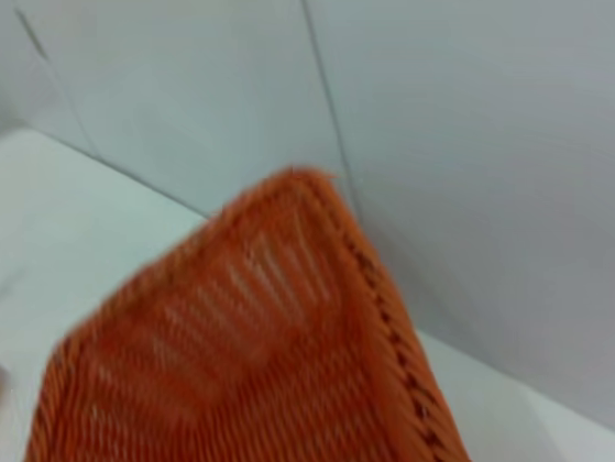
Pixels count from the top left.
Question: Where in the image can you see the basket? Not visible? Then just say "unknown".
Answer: column 260, row 373

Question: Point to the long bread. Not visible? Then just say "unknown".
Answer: unknown

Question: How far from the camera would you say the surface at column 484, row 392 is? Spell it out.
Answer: Thirty-nine centimetres.

